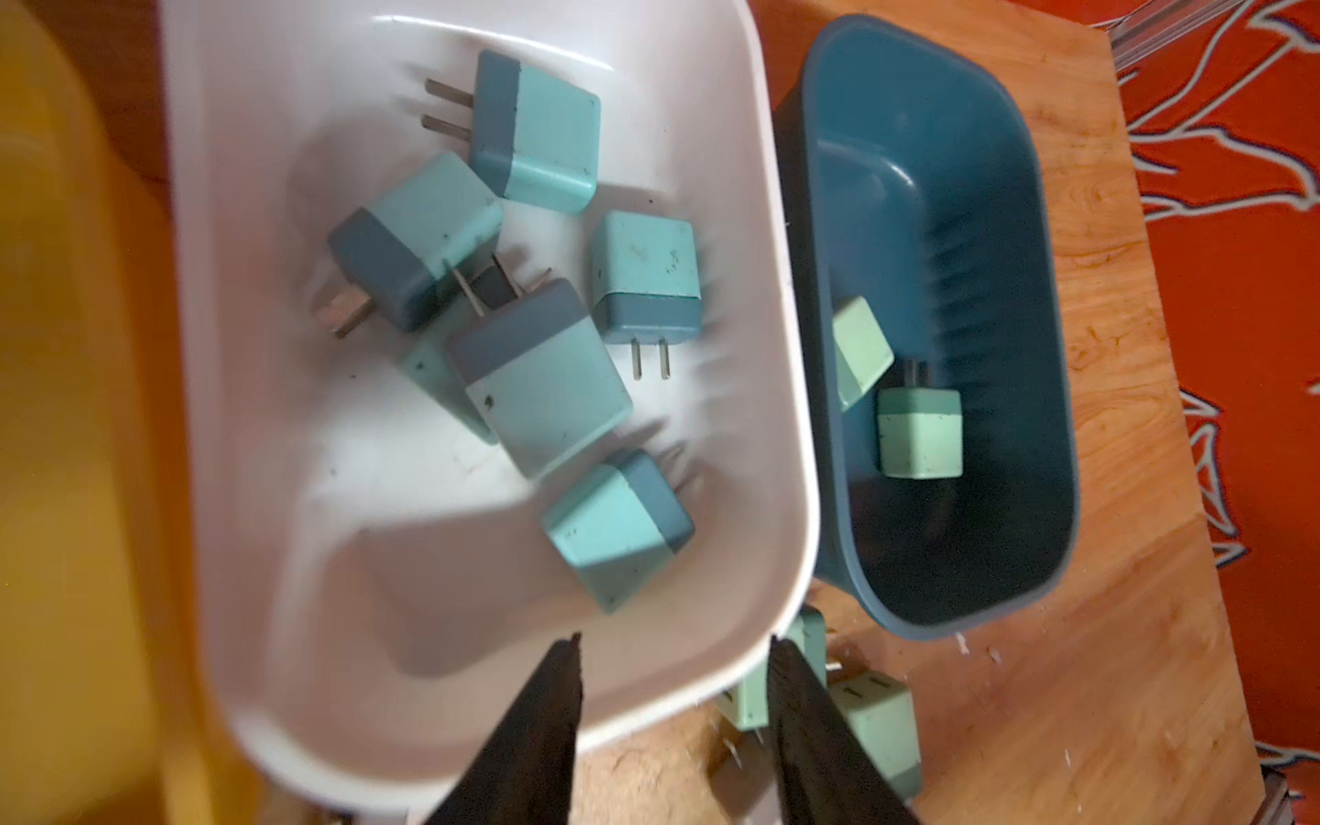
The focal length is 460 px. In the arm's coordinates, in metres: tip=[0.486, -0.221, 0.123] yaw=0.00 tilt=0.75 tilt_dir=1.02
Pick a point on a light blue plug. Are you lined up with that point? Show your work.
Light blue plug: pixel (621, 525)
Going straight down, the gripper lands at: (559, 571)
Error right in the image ~ 0.016 m
Error up in the image ~ 0.018 m
Image right, in the arm's axes = (cos(yaw), sin(yaw)) = (cos(0.00), sin(0.00)) = (1.000, 0.000)
Image up, in the arm's axes = (-sin(yaw), cos(yaw)) = (0.000, 1.000)
Move = error right * image right + error up * image up = 0.016 * (1.000, 0.000) + 0.018 * (0.000, 1.000) = (0.016, 0.018) m
New position = tip + move = (0.486, -0.221) + (0.016, 0.018) = (0.502, -0.203) m
Length of the move = sqrt(0.016**2 + 0.018**2) = 0.024 m
Lined up (within 0.02 m)? 0.024 >= 0.02, so no
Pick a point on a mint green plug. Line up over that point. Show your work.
Mint green plug: pixel (863, 353)
Going straight down, the gripper lands at: (559, 571)
Error right in the image ~ 0.142 m
Error up in the image ~ 0.091 m
Image right, in the arm's axes = (cos(yaw), sin(yaw)) = (cos(0.00), sin(0.00)) = (1.000, 0.000)
Image up, in the arm's axes = (-sin(yaw), cos(yaw)) = (0.000, 1.000)
Move = error right * image right + error up * image up = 0.142 * (1.000, 0.000) + 0.091 * (0.000, 1.000) = (0.142, 0.091) m
New position = tip + move = (0.486, -0.221) + (0.142, 0.091) = (0.628, -0.130) m
Length of the move = sqrt(0.142**2 + 0.091**2) = 0.169 m
Already lined up (within 0.02 m)? 0.169 >= 0.02, so no
